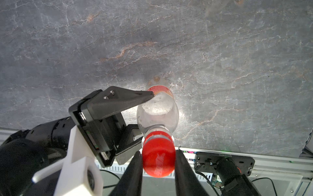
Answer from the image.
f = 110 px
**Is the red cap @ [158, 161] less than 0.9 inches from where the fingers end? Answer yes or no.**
Yes.

